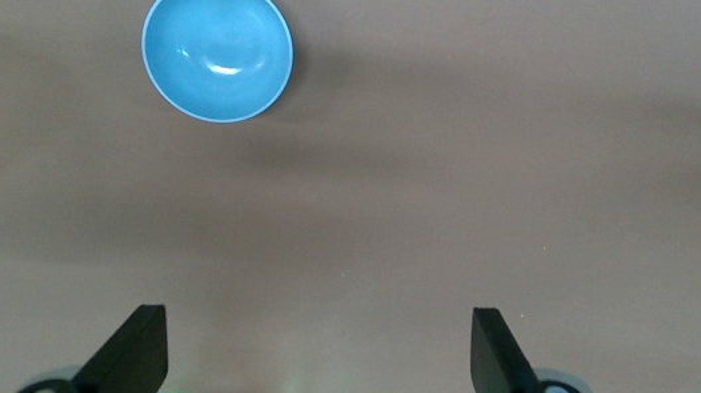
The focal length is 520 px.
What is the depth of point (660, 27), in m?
0.531
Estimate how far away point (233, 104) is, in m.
0.494
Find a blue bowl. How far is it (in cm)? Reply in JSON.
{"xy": [219, 53], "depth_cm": 50.0}
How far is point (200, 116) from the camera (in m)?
0.479
